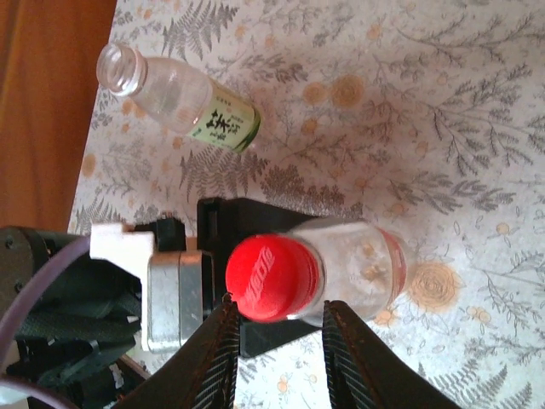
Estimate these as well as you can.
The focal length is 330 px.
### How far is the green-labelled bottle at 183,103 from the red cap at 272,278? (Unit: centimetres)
24.0 cm.

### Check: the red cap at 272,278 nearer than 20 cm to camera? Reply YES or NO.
YES.

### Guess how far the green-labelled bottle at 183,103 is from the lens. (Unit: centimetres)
30.1 cm.

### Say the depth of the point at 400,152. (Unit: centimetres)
33.1 cm.

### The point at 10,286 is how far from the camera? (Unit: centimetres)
17.2 cm.

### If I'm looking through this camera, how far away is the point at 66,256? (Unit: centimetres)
15.7 cm.

